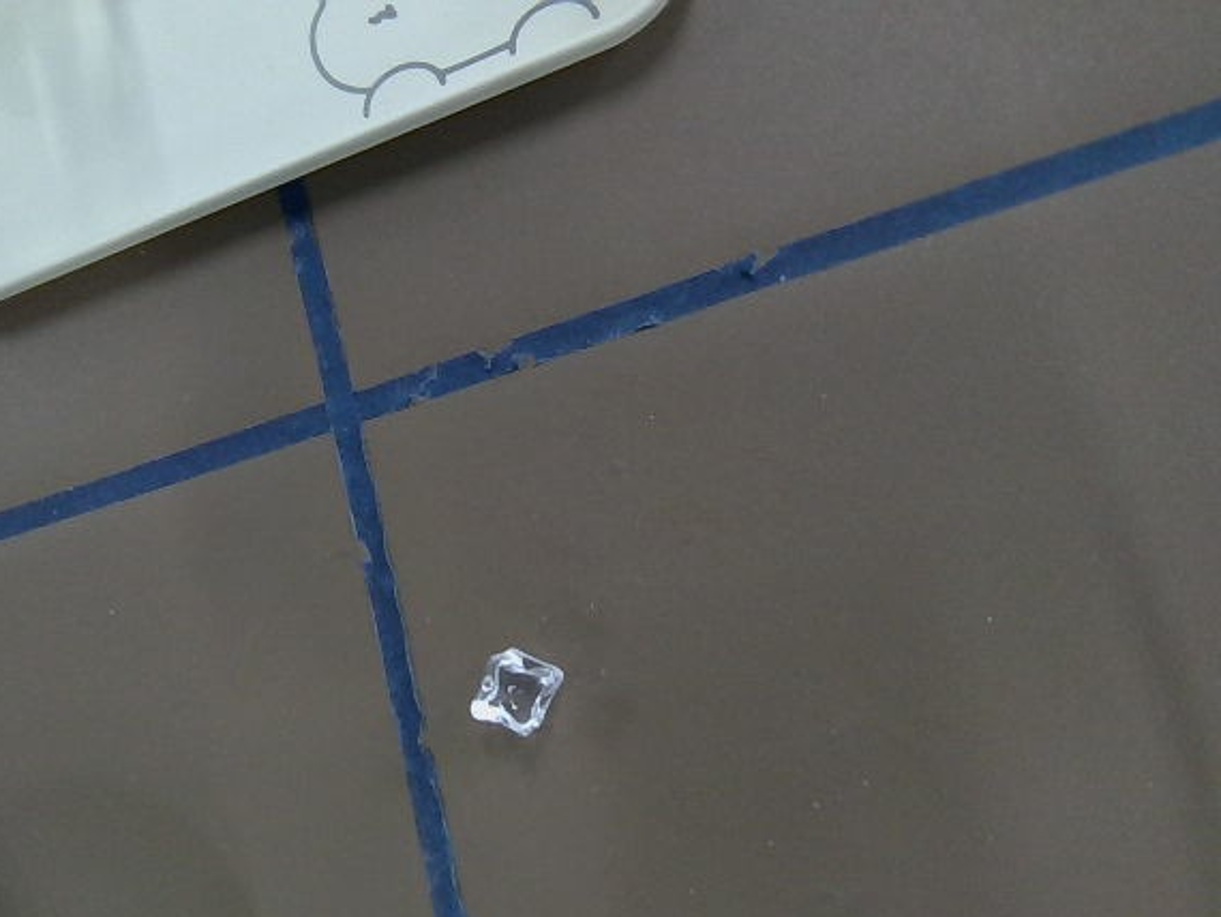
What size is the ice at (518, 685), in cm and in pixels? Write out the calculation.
Actual size ~ 2.2 cm
Edges: (501, 725), (531, 656)
Apparent size = sqrt((531 - 501)**2 + (725 - 656)**2) = 75 px
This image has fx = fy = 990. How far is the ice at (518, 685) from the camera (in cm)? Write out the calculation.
Depth = focal length * actual size / apparent size = 990 * 2.2 / 75 = 29.0 cm
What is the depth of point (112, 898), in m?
0.327
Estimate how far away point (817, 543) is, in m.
0.267
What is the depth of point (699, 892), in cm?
27.1
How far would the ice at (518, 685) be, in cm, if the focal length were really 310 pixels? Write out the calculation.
Depth = focal length * actual size / apparent size = 310 * 2.2 / 75 = 9.1 cm
